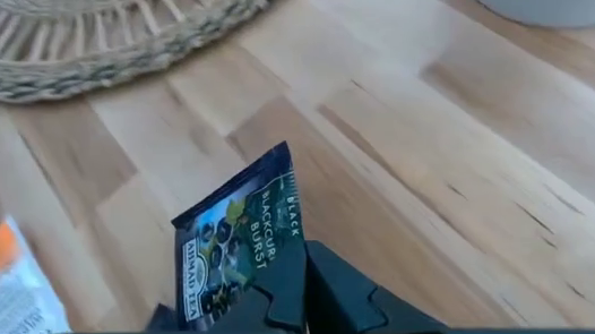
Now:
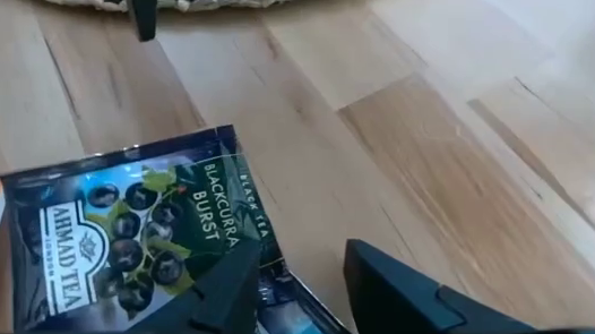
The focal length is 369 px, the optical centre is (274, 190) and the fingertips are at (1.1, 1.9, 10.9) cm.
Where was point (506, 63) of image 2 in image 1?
[342, 70]
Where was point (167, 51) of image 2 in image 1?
[104, 120]
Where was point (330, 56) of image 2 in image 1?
[217, 94]
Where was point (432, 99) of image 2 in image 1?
[292, 112]
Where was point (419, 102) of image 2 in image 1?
[282, 117]
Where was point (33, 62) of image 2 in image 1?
[15, 153]
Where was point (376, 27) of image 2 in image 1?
[247, 61]
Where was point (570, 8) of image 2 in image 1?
[391, 10]
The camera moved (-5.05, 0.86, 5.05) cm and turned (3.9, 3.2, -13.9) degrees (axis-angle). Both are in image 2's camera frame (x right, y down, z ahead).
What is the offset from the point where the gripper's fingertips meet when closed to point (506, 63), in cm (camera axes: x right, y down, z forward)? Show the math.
In image 1: (342, 70)
Lens distortion: small
With the camera's turn undone = (342, 70) rotated by (-3.9, -3.2, 13.9) degrees = (343, 115)
Shift in x = 343 - 506 = -163 px
Pixels from centre = 343 - 274 = 69 px
Depth = (focal length * move right - pixels from centre * move ahead) / shift = (369 * (-5.05) - 69 * 5.05) / (-163) = (-1863.45 - 348.45) / (-163) = -2211.9 / (-163) = 13.6 cm
Right of the camera ~ 8.7 cm
Down from the camera ~ -4.7 cm
Offset = (right, down, depth) - fingertips = (8.7, -4.7, 13.6) - (1.1, 1.9, 10.9) = (7.6, -6.6, 2.7) cm
Would the fingertips close on that exact spot? no
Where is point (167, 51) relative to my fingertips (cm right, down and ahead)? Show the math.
In image 1: (104, 120)
Lens distortion: small
With the camera's turn undone = (104, 120) rotated by (-3.9, -3.2, 13.9) degrees = (100, 102)
Shift in x = 100 - 167 = -67 px
Pixels from centre = 100 - 274 = -174 px
Depth = (focal length * move right - pixels from centre * move ahead) / shift = (369 * (-5.05) - (-174) * 5.05) / (-67) = (-1863.45 - (-878.7)) / (-67) = -984.75 / (-67) = 14.7 cm
Right of the camera = (x - centre x) * depth / focal length = (167 - 274) * 14.7 / 369 = -4.3 cm
Down from the camera = (y - centre y) * depth / focal length = (51 - 190) * 14.7 / 369 = -5.5 cm
Offset = (right, down, depth) - fingertips = (-4.3, -5.5, 14.7) - (1.1, 1.9, 10.9) = (-5.4, -7.4, 3.8) cm
Would the fingertips close on that exact spot? no
